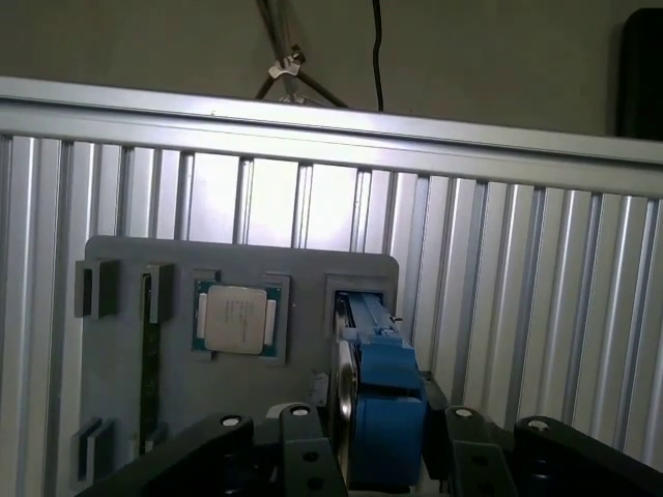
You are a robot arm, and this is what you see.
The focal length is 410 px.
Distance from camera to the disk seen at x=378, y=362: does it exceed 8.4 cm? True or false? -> True.
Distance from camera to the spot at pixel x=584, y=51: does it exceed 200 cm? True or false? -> False.
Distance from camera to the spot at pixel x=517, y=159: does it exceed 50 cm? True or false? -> False.
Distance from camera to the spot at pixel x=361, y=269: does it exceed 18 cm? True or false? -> True.
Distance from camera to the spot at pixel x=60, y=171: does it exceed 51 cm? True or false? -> False.
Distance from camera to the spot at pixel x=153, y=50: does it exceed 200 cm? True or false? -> False.
